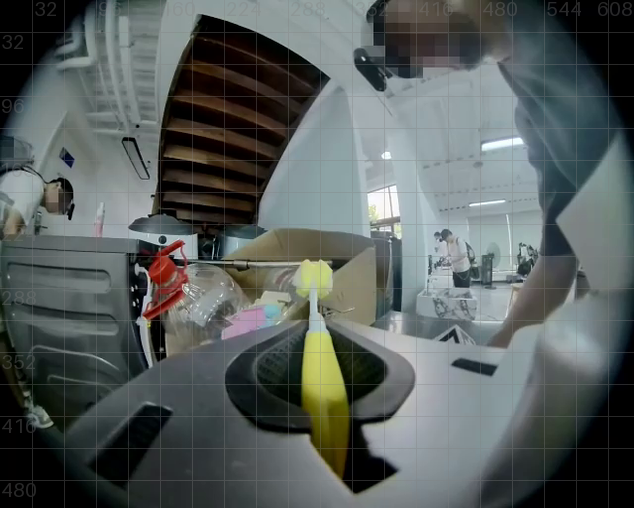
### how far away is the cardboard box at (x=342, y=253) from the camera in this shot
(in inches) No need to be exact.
From the lens, the cardboard box at (x=342, y=253) is about 22 in away.

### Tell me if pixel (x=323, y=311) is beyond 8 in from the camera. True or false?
true

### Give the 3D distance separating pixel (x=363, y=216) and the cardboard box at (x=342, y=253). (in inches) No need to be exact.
The 3D distance between pixel (x=363, y=216) and the cardboard box at (x=342, y=253) comes to 18 in.

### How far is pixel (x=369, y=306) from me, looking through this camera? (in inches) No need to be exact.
The distance between the lens and pixel (x=369, y=306) is 18 in.

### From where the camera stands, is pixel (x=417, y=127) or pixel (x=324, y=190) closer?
Measured from the camera, the closer of pixel (x=417, y=127) and pixel (x=324, y=190) is pixel (x=324, y=190).

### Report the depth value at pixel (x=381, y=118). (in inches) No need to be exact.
Pixel (x=381, y=118) appears at a camera distance of 50 in.

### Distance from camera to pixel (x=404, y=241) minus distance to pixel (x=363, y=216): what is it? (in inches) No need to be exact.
The distance from the camera to pixel (x=404, y=241) minus the distance to pixel (x=363, y=216) comes out to 21 in.

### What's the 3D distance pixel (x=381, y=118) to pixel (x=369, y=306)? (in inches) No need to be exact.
The direct distance between pixel (x=381, y=118) and pixel (x=369, y=306) works out to 75 in.

